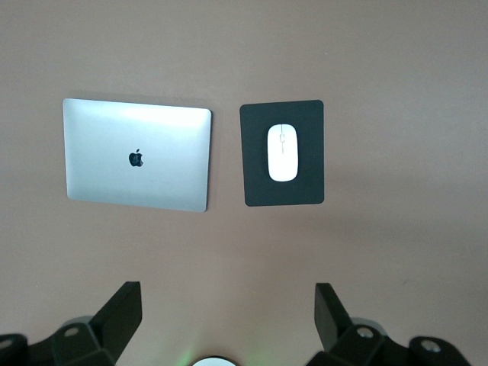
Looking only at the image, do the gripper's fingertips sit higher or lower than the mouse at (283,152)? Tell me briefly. In the image, the gripper's fingertips appear lower than the mouse at (283,152).
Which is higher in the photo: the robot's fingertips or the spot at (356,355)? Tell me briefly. In the photo, the robot's fingertips appear higher than the spot at (356,355).
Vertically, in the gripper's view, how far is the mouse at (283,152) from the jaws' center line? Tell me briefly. 9.2cm up relative to the gripper axis.
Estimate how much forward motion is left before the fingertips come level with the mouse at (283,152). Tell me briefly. Roughly 42.1cm ahead of the tips.
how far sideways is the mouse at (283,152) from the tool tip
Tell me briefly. From here, 8.1cm to the right.
